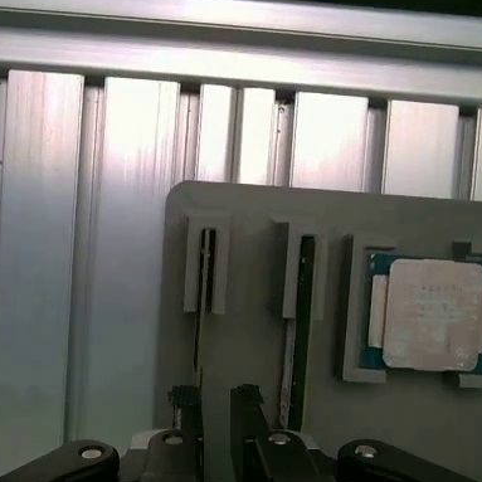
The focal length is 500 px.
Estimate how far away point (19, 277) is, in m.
0.207
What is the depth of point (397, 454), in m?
0.101
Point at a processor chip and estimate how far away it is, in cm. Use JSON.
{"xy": [431, 313], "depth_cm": 19.1}
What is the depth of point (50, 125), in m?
0.206
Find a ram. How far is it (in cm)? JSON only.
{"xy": [199, 321], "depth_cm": 18.6}
